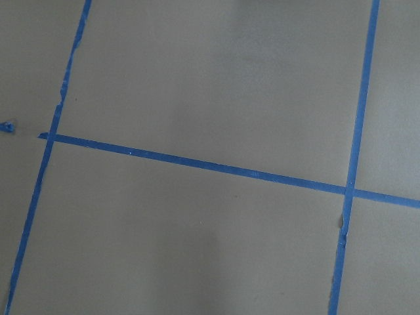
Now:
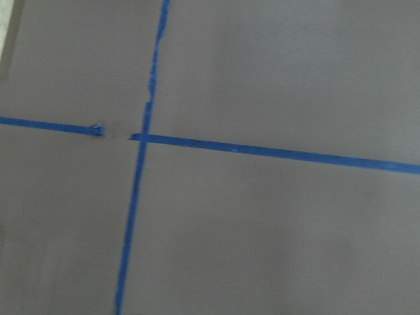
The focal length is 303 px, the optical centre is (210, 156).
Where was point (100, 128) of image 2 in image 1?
[10, 126]
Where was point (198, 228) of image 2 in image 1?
[92, 220]
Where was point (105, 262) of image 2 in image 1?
[5, 247]
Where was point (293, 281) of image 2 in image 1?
[169, 269]
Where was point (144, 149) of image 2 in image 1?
[50, 147]
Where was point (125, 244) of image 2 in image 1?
[24, 232]
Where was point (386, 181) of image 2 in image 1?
[251, 187]
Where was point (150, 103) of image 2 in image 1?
[60, 106]
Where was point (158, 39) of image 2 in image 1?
[73, 49]
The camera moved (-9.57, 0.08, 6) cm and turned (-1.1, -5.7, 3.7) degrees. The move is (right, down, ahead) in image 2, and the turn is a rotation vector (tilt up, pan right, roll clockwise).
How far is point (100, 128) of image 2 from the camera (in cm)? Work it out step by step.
Match in image 1: (10, 126)
Lens distortion: small
Corrected for the turn = (10, 126) rotated by (1.1, 5.7, -3.7) degrees = (49, 133)
Disparity in x = 49 − 100 = -51 px
Pixels from centre = 49 − 210 = -161 px
Depth = (focal length × move right − pixels from centre × move ahead) / disparity = (303 × (-9.57) − (-161) × 6) / (-51) = (-2899.71 − (-966)) / (-51) = -1933.71 / (-51) = 37.9 cm
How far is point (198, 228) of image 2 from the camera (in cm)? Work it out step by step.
Match in image 1: (92, 220)
Lens distortion: small
Corrected for the turn = (92, 220) rotated by (1.1, 5.7, -3.7) degrees = (130, 218)
Disparity in x = 130 − 198 = -68 px
Pixels from centre = 130 − 210 = -80 px
Depth = (focal length × move right − pixels from centre × move ahead) / disparity = (303 × (-9.57) − (-80) × 6) / (-68) = (-2899.71 − (-480)) / (-68) = -2419.71 / (-68) = 35.6 cm
